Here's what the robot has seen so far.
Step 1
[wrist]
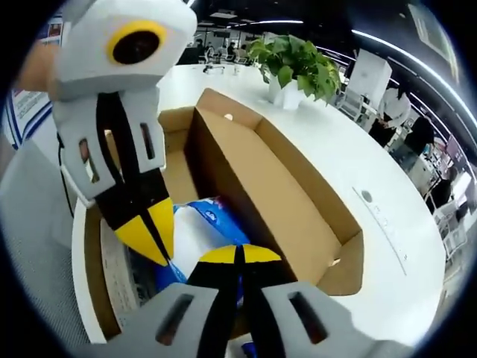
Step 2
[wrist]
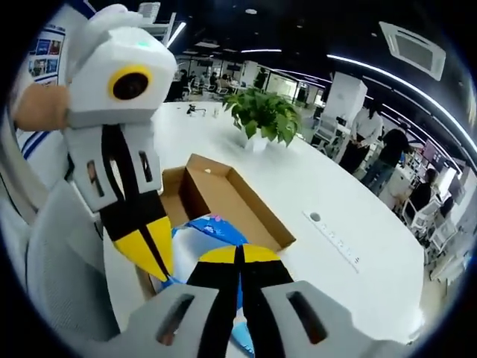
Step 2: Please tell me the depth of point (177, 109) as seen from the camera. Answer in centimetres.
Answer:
120.5
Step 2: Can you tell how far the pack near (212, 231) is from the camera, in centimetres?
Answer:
14.5
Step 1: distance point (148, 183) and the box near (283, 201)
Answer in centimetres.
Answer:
13.7
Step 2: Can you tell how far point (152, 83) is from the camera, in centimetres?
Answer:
7.2
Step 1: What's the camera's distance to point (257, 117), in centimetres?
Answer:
32.6
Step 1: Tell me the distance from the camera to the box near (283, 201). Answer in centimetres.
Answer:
17.0
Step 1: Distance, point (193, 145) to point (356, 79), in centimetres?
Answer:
560.8
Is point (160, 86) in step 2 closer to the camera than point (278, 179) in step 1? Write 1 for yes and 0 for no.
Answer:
1
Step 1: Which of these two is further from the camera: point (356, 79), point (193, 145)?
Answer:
point (356, 79)
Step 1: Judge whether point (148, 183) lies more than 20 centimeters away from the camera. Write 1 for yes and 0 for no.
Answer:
0
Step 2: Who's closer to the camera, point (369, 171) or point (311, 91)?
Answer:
point (369, 171)
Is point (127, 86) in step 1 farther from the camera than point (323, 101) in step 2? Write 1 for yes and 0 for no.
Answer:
0
